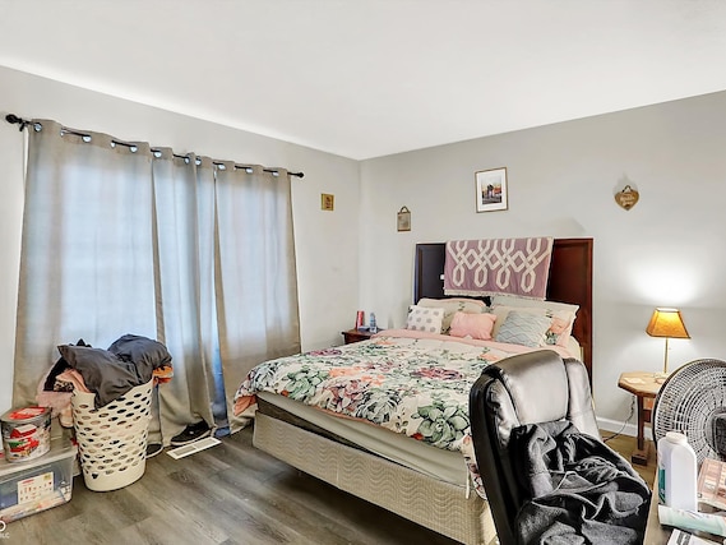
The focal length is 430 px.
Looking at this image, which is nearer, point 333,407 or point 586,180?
point 333,407

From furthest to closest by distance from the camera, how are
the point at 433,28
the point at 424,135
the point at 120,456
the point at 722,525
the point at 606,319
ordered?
the point at 424,135, the point at 606,319, the point at 120,456, the point at 433,28, the point at 722,525

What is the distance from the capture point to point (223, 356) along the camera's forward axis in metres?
3.56

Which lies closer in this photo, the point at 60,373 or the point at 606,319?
the point at 60,373

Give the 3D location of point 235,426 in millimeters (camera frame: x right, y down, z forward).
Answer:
(-1033, 1255, 3515)

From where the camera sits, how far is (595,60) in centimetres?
242

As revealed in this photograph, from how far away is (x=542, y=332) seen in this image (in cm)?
317

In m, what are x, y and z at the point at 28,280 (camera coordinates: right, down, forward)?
(-1.99, 0.05, 2.63)

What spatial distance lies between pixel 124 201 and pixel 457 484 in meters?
2.80

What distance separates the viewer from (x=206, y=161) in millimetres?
3488

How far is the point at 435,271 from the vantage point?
169 inches

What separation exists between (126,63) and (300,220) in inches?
79.8

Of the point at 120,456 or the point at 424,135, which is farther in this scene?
the point at 424,135

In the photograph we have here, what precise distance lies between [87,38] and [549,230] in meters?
3.42

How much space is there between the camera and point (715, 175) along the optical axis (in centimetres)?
286

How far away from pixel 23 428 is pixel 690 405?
9.98 ft

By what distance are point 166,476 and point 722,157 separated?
167 inches

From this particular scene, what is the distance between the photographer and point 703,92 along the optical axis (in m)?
2.86

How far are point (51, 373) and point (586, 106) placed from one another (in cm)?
403

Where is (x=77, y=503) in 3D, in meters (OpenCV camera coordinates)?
(-1.62, 1.31, 2.49)

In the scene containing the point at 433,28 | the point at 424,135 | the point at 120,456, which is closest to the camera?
the point at 433,28

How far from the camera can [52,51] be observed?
2.42m

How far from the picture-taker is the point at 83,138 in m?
2.87
